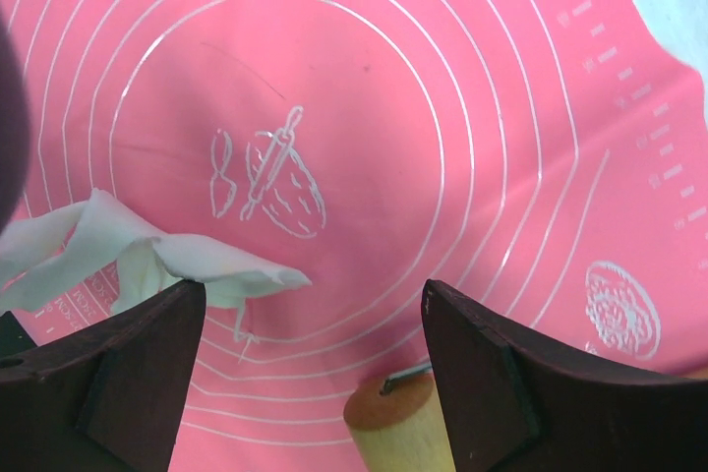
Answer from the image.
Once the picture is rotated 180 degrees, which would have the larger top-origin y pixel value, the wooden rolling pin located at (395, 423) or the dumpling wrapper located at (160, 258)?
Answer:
The dumpling wrapper.
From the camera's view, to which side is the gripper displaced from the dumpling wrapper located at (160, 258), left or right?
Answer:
Right.
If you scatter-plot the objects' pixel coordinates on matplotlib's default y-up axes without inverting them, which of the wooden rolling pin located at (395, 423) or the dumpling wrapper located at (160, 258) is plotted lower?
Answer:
The dumpling wrapper.
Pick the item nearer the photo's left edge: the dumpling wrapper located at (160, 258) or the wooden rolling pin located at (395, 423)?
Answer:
The dumpling wrapper.
